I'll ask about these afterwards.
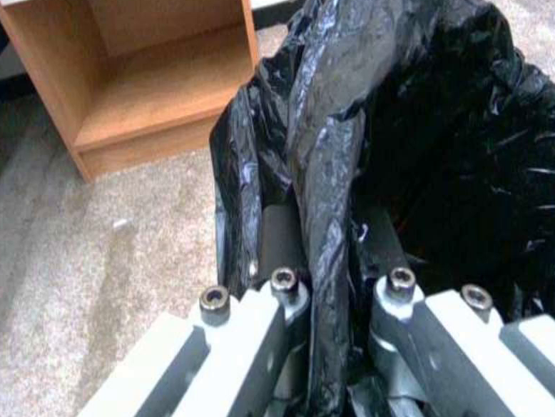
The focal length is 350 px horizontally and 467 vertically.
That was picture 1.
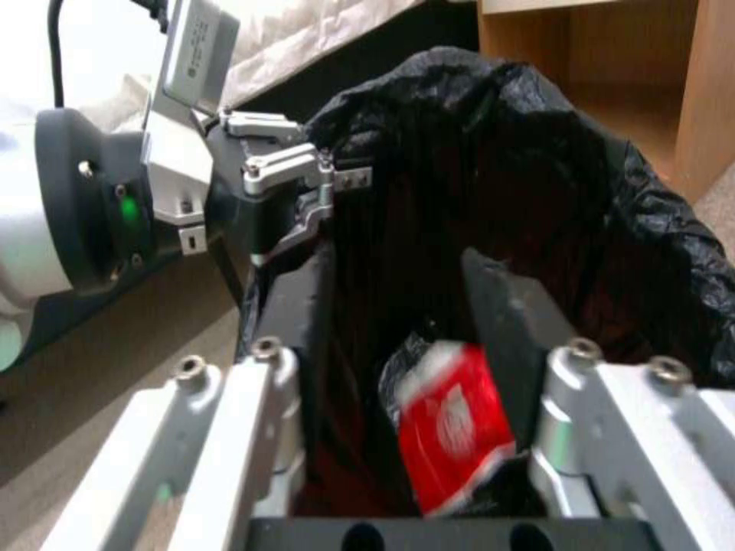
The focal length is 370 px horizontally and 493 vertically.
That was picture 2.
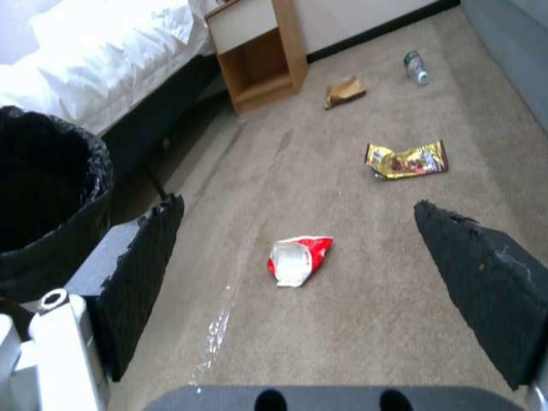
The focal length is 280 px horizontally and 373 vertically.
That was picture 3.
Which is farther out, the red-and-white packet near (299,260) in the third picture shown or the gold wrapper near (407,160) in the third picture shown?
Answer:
gold wrapper
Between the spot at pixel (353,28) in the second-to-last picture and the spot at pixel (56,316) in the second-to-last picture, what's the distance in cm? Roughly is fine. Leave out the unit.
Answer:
60
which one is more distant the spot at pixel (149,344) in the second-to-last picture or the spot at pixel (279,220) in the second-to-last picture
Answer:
spot at pixel (149,344) in the second-to-last picture
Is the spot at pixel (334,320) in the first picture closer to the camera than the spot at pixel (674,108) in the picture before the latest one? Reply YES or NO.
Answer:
YES.
